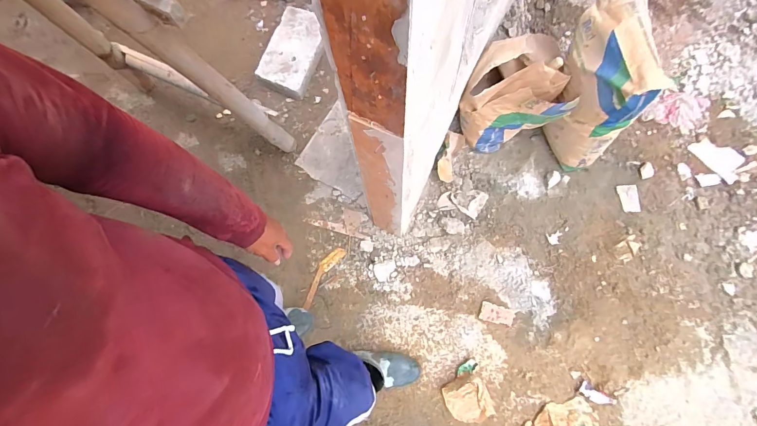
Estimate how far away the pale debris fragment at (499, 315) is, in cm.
124.2
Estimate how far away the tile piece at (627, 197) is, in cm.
139.9
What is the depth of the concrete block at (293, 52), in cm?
149.4
